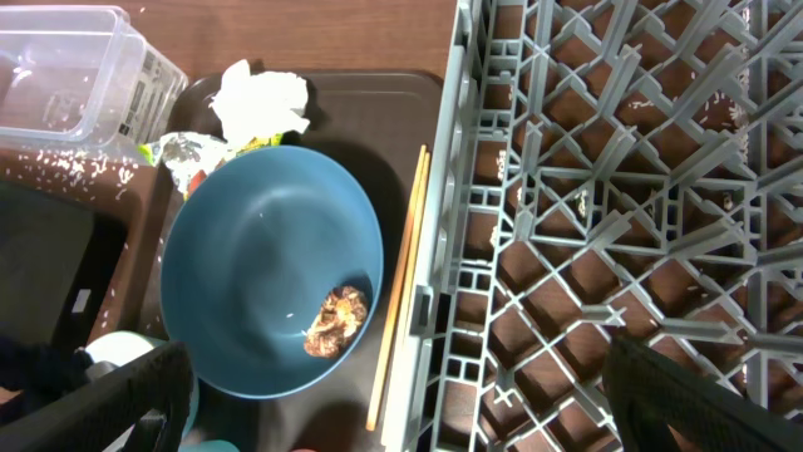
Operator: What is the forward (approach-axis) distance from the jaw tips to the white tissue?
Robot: 0.332 m
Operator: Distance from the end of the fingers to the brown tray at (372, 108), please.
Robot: 0.324 m
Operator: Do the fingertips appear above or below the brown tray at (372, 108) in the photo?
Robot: below
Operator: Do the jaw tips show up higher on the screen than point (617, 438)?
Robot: yes
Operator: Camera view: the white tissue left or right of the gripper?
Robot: left
